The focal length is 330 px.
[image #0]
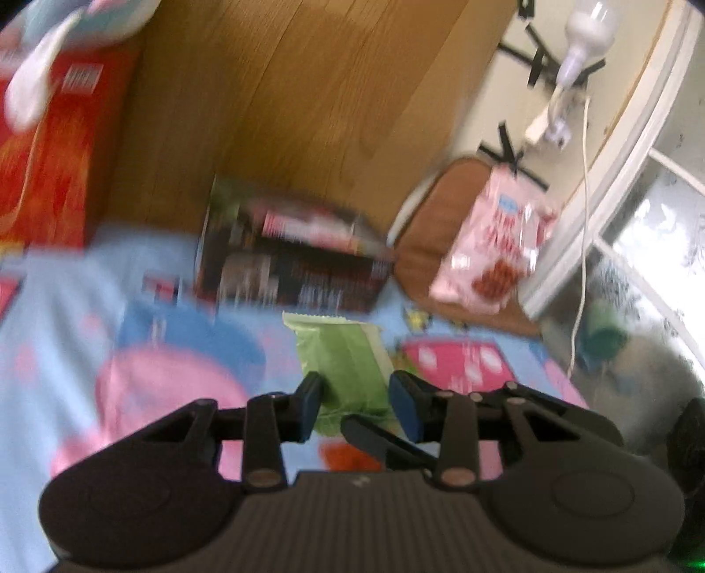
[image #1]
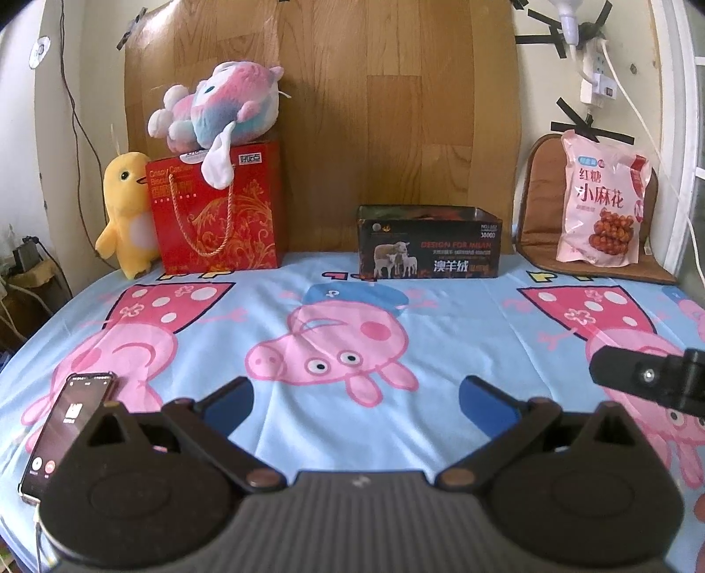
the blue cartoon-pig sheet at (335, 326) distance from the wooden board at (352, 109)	0.354 m.
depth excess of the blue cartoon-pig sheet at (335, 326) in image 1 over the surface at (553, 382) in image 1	0.089 m.
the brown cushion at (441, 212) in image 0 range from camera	0.493 m.
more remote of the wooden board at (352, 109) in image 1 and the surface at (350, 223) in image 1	The surface at (350, 223) in image 1.
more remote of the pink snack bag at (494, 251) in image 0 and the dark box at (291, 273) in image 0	The pink snack bag.
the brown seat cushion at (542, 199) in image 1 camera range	0.508 m.
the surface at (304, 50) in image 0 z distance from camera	0.275 m.
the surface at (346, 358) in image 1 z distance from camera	0.289 m.
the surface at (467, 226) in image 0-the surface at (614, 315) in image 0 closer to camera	The surface at (467, 226) in image 0.
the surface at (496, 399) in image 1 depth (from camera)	0.105 m.
